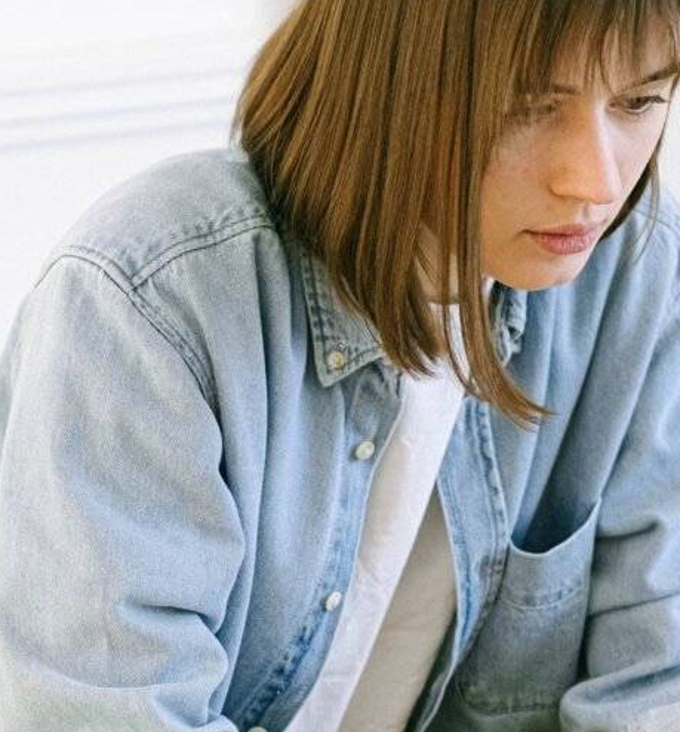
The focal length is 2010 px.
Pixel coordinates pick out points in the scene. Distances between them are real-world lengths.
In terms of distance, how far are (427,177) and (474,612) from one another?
34 cm

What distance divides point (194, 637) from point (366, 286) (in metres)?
0.24

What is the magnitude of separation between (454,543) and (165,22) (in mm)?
965

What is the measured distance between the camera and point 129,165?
2120mm

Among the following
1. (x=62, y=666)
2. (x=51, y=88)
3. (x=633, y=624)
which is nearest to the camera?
(x=62, y=666)

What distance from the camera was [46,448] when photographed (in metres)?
1.12

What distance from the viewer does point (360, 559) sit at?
1323 millimetres

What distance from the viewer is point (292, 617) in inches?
50.0

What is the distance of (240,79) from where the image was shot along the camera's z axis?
2.16m

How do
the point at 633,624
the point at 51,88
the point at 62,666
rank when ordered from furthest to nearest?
the point at 51,88, the point at 633,624, the point at 62,666

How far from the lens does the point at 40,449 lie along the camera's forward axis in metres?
1.12

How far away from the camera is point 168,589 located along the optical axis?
1114 millimetres

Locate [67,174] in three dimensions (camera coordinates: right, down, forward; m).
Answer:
(-0.28, -0.20, 2.08)

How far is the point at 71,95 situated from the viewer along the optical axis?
2.06 meters

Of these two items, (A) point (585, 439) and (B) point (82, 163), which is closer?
(A) point (585, 439)

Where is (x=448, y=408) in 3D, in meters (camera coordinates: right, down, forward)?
(0.07, 0.03, 1.33)

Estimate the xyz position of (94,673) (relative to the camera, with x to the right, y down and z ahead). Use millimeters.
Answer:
(-135, 169, 1094)

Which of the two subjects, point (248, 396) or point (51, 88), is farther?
point (51, 88)

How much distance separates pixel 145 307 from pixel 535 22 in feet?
0.89

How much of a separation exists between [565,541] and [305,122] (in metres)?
0.35

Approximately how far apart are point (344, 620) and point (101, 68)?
91 cm

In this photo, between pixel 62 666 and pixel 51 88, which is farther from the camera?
pixel 51 88

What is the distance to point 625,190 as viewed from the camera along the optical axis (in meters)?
1.22
